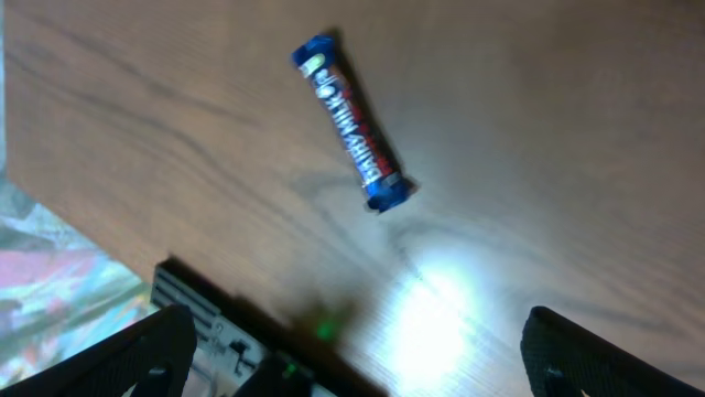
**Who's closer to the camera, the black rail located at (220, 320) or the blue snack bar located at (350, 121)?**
It looks like the blue snack bar is nearer.

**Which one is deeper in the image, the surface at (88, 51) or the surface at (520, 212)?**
I'd go with the surface at (88, 51).

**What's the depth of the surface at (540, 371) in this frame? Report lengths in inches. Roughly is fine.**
That's 3 in.

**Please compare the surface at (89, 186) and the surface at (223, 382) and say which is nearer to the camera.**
Looks like the surface at (223, 382).

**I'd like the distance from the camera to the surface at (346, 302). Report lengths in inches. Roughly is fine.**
14 in, roughly.

